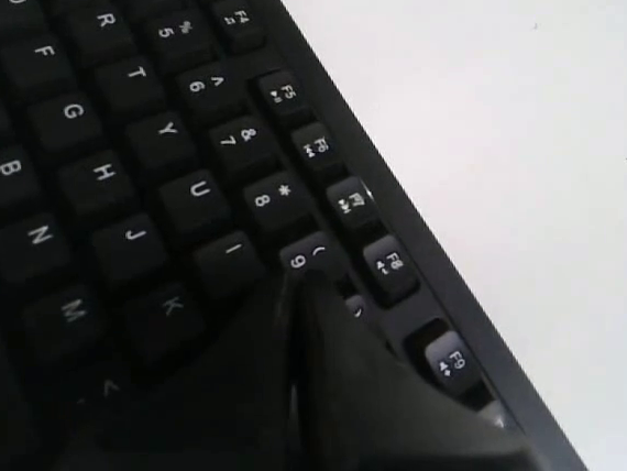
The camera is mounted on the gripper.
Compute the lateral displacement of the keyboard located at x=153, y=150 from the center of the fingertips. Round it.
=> left: 4 cm
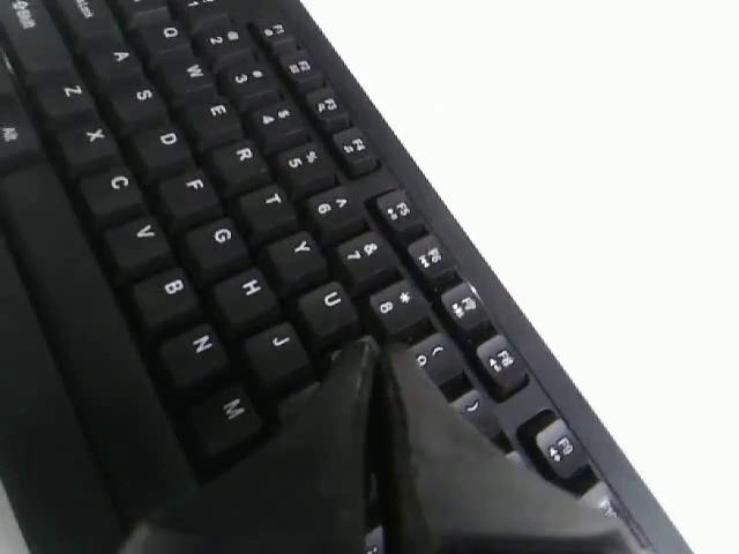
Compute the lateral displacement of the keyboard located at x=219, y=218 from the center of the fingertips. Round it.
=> left: 5 cm
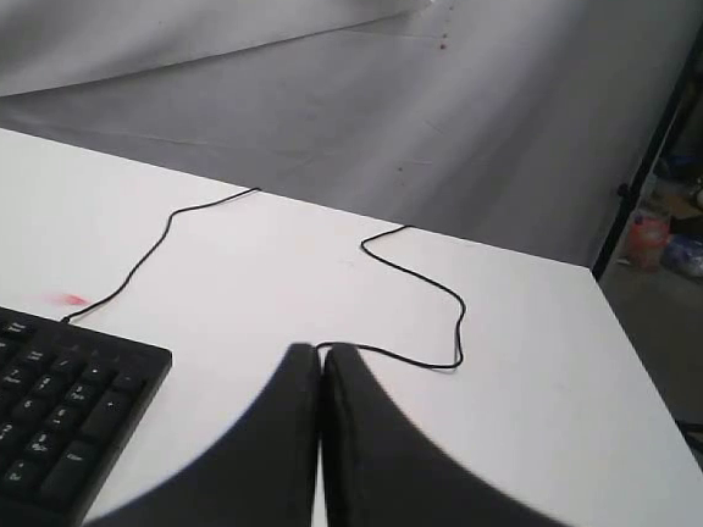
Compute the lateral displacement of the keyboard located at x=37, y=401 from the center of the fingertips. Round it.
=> left: 15 cm
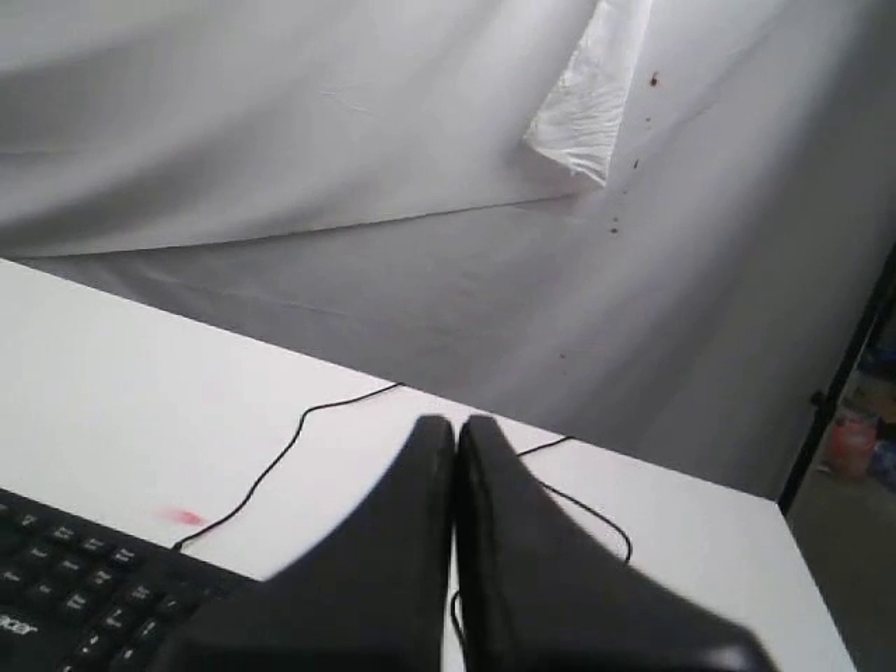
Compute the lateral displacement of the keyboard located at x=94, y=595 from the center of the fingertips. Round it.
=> left: 18 cm
